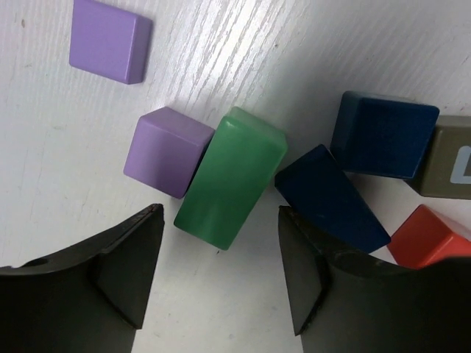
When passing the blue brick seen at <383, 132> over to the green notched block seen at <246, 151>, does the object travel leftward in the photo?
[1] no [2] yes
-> [2]
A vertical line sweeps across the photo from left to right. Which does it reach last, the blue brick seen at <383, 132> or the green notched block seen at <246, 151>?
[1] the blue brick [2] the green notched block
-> [1]
